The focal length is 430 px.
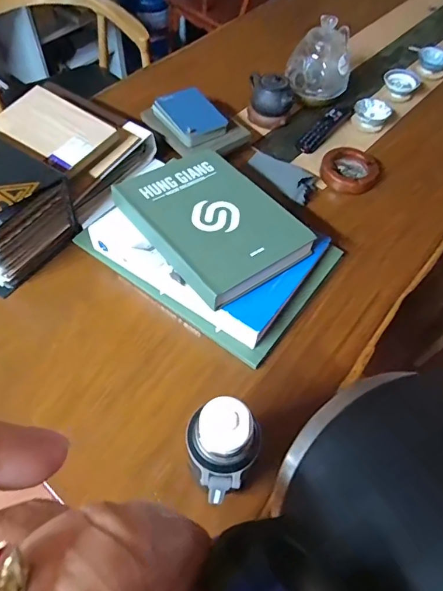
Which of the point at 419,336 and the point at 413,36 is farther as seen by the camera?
the point at 419,336

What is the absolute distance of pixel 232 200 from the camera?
0.752 meters

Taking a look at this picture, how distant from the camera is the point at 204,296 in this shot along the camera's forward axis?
65.1cm

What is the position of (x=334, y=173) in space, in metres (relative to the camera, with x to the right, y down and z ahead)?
(0.234, -0.253, 0.910)

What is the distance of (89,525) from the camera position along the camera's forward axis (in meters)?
0.062

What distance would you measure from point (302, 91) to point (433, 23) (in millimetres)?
647

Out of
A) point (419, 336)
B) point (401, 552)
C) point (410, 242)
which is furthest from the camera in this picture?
point (419, 336)

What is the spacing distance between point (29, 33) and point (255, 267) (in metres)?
1.623

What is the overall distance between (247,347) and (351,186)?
16.96 inches

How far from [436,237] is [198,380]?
1.834 feet

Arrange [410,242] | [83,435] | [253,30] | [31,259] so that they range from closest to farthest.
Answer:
1. [83,435]
2. [31,259]
3. [410,242]
4. [253,30]

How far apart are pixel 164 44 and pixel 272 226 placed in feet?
6.217

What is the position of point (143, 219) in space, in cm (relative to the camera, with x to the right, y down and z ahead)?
(-12.7, -12.4, 70.5)

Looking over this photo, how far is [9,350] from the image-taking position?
0.670m

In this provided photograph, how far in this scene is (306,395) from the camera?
663 millimetres

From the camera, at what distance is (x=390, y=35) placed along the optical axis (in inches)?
52.46

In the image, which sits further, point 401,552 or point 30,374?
point 30,374

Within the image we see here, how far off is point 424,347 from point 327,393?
1.078 metres

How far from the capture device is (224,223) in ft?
2.337

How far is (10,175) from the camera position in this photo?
0.702m

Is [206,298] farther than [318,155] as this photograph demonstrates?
No

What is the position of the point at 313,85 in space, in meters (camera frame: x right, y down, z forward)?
(0.218, -0.496, 1.038)

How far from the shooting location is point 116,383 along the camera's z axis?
0.667m
